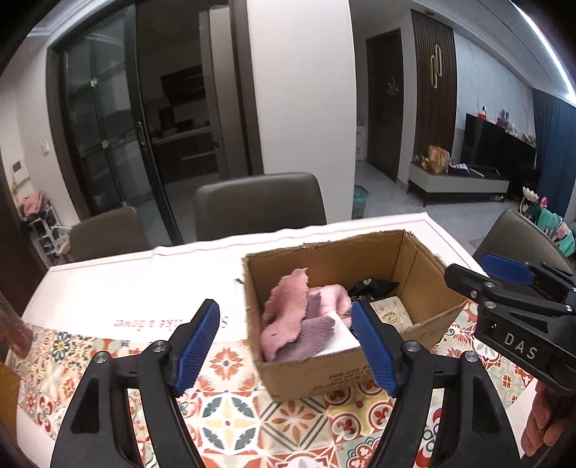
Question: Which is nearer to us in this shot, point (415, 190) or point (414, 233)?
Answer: point (414, 233)

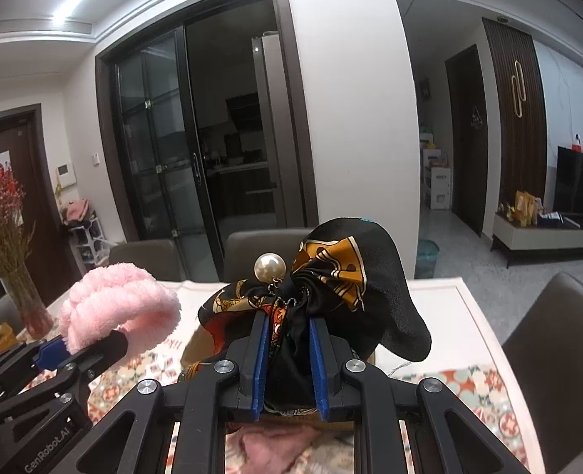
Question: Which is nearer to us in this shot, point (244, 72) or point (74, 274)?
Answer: point (74, 274)

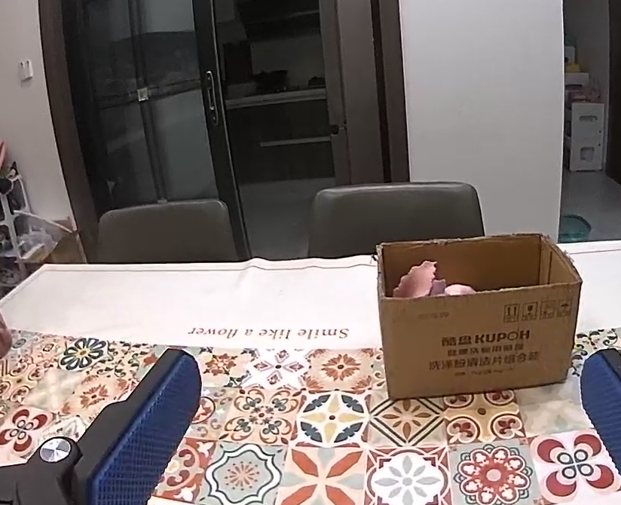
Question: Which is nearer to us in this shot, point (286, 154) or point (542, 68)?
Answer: point (542, 68)

